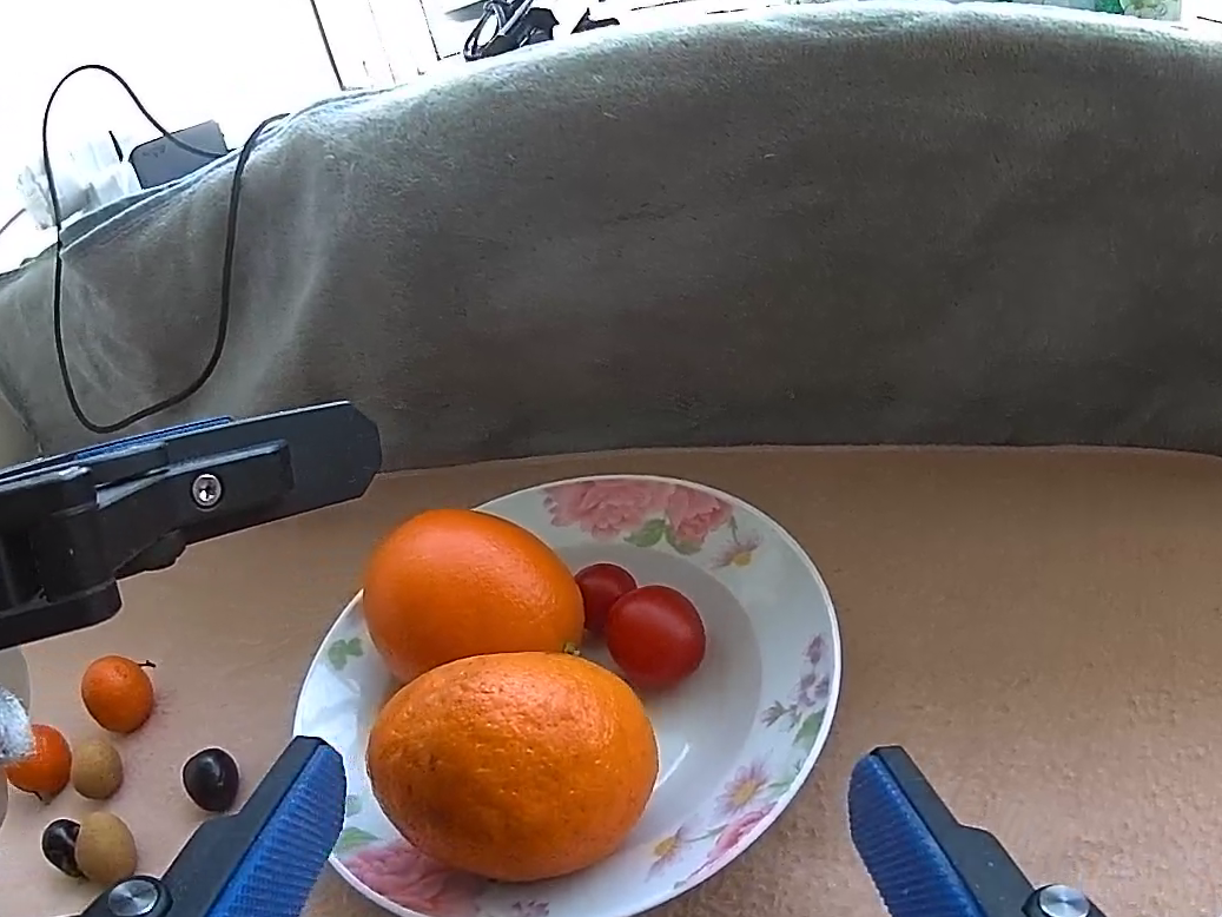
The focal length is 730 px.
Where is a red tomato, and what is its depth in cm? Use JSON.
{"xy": [655, 633], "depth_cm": 22.6}
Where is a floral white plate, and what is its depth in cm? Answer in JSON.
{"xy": [747, 729], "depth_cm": 20.3}
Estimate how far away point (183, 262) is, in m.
0.30
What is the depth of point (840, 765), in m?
0.20
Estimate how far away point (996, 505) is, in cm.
25.0
